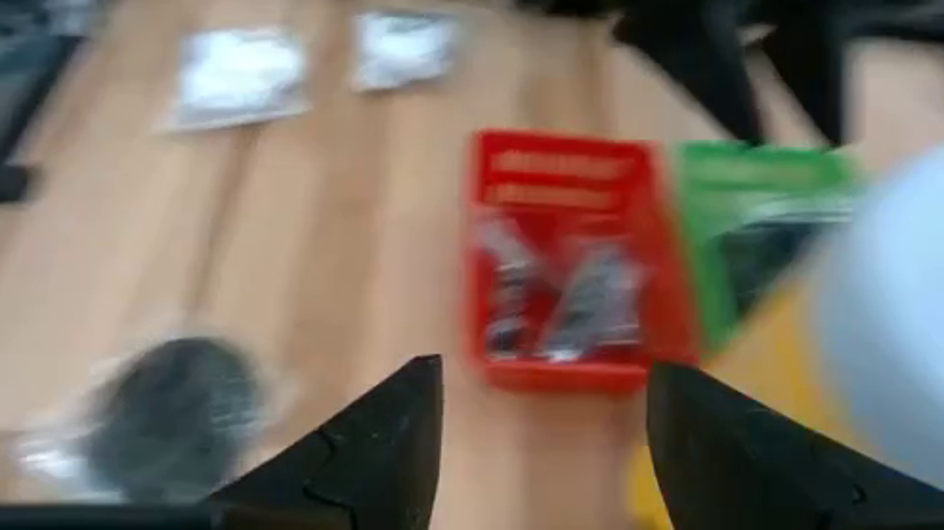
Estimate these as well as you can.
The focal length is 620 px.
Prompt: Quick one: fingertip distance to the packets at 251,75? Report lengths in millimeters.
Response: The gap from the gripper tips to the packets at 251,75 is around 388 mm.

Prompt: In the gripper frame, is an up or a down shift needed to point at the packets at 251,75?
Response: To aim directly at the packets at 251,75, the end effector must shift, in its own frame, up.

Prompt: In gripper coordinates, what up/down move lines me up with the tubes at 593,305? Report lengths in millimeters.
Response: The gripper's vertical error to the tubes at 593,305, expressed in its own frame, is 86 mm down.

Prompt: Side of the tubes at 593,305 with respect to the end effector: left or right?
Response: With the gripper as reference, the tubes at 593,305 sit to the right.

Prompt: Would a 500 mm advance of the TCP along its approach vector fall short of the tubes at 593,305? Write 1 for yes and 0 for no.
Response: 0

